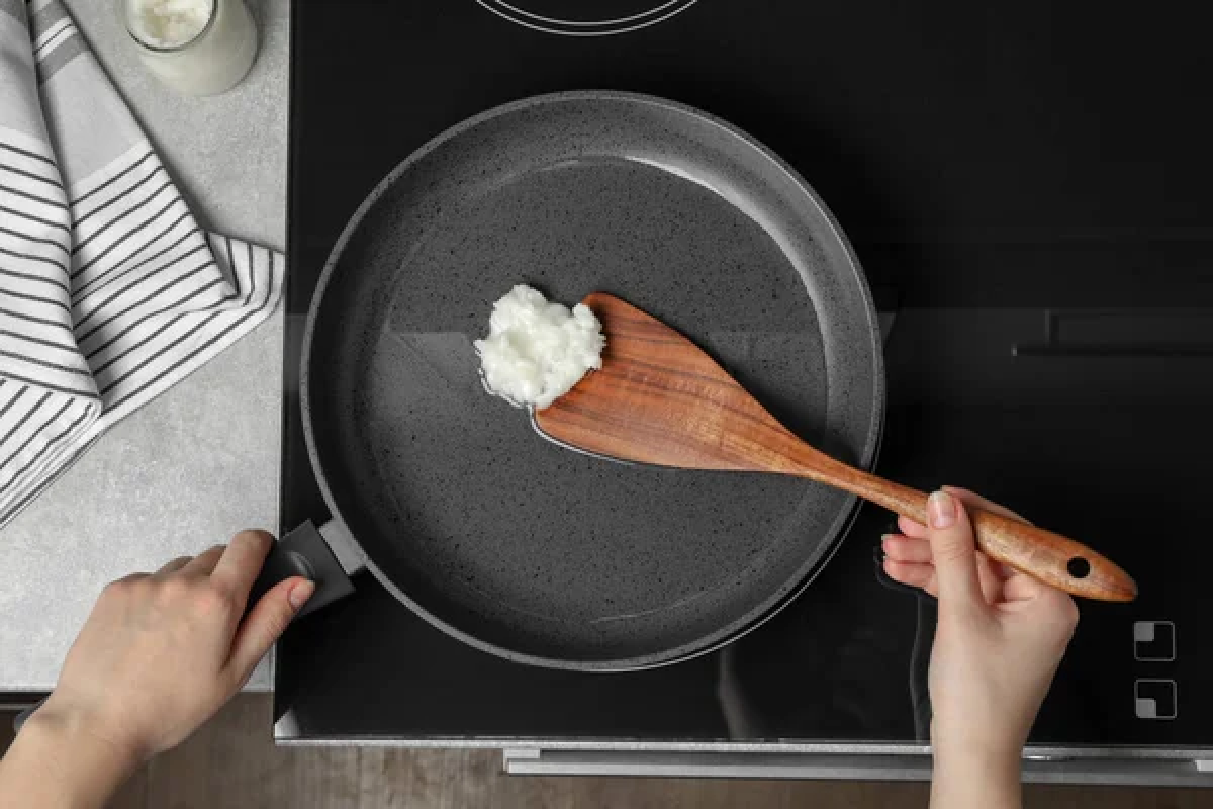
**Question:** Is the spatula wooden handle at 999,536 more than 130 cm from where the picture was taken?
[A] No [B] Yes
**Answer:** A

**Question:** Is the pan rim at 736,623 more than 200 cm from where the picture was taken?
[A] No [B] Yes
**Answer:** A

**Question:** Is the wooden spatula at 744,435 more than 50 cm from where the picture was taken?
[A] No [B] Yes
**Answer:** B

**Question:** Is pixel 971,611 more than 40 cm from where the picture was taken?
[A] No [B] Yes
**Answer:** B

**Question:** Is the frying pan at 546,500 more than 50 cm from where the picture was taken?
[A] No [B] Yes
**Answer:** B

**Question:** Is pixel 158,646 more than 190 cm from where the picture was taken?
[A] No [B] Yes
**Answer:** A

